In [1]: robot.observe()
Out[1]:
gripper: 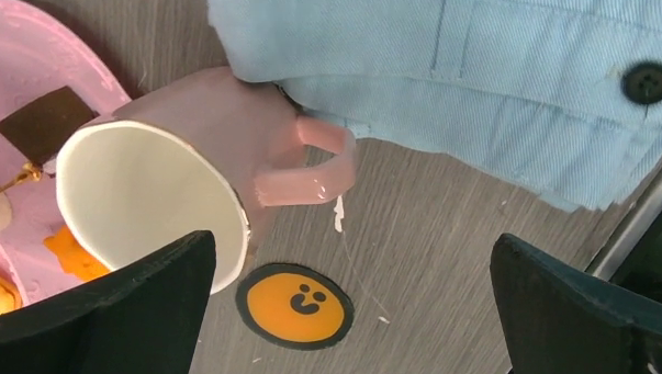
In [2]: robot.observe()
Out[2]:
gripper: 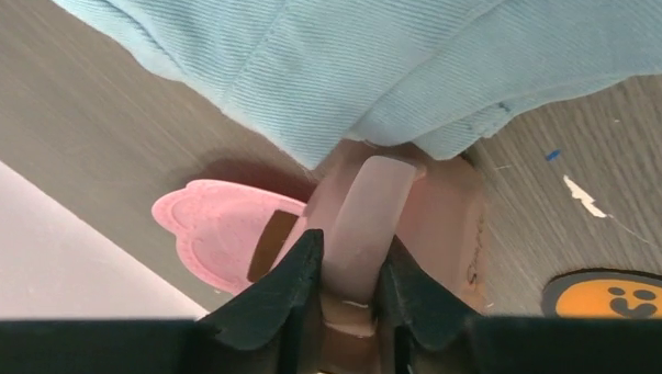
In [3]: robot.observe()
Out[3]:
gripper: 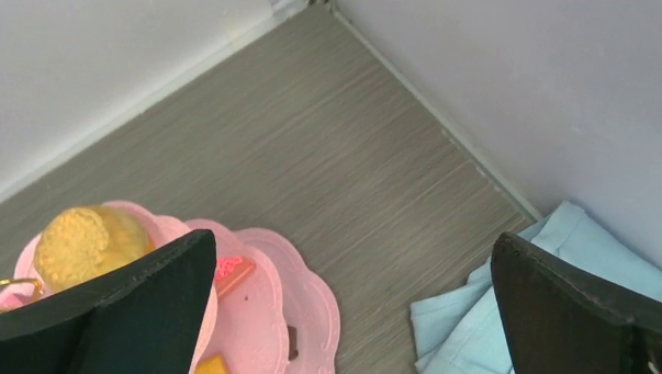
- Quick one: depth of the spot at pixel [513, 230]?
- 0.490 m
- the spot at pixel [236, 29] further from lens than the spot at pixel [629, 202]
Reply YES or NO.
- YES
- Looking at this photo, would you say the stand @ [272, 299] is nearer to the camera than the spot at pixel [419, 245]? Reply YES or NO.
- YES
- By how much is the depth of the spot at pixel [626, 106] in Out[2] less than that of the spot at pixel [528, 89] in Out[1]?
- 0.052 m
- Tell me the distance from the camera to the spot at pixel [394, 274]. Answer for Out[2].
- 0.104 m
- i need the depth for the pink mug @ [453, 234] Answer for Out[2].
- 0.168 m
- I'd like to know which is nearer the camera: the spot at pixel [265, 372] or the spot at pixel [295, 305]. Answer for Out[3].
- the spot at pixel [265, 372]
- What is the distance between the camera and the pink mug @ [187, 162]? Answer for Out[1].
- 0.176 m
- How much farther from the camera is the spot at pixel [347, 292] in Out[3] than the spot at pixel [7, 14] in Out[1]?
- 0.220 m
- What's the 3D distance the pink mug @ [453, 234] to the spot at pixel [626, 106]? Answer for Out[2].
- 0.072 m
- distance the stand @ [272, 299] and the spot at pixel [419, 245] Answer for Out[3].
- 0.181 m
